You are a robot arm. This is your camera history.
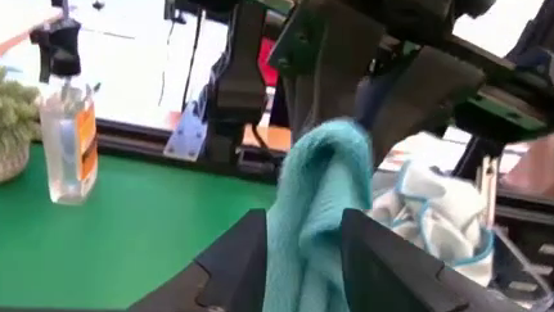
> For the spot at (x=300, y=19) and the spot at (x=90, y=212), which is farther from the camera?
The farther one is the spot at (x=90, y=212).
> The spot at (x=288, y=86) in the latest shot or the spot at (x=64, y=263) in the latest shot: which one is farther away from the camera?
The spot at (x=64, y=263) in the latest shot is more distant.
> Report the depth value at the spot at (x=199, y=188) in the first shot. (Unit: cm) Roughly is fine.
About 58 cm.
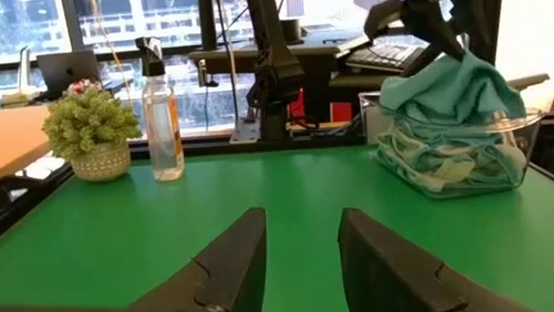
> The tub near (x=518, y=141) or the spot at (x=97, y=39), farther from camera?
Probably the spot at (x=97, y=39).
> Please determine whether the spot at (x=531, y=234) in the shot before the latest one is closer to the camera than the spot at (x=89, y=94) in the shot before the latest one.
No
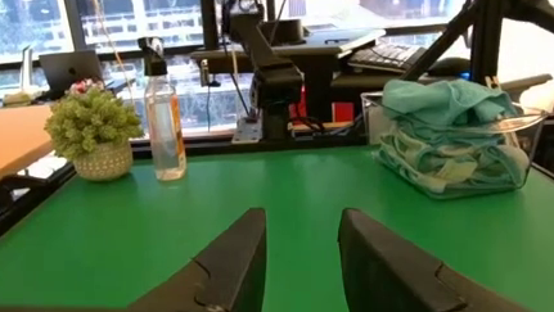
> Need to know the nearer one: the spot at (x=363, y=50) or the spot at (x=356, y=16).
The spot at (x=363, y=50).
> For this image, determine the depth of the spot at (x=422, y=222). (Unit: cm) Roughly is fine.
Close to 49 cm.
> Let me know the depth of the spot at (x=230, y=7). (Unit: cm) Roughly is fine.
Approximately 88 cm.
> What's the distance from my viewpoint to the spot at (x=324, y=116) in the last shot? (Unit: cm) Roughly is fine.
About 112 cm from the camera.
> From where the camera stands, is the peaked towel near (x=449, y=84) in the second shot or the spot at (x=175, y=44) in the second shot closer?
The peaked towel near (x=449, y=84) in the second shot is closer to the camera.
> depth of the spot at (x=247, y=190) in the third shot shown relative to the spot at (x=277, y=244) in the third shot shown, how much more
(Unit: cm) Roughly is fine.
The spot at (x=247, y=190) in the third shot shown sits 14 cm further back.
